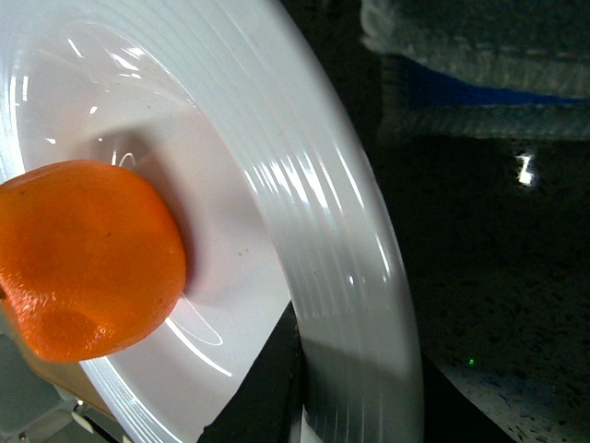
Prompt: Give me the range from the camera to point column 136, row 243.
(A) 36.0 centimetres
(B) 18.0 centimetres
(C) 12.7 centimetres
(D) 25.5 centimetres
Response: (C)

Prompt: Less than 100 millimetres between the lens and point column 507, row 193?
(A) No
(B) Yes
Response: (B)

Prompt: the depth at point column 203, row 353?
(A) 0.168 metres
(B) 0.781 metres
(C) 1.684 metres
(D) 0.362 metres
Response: (A)

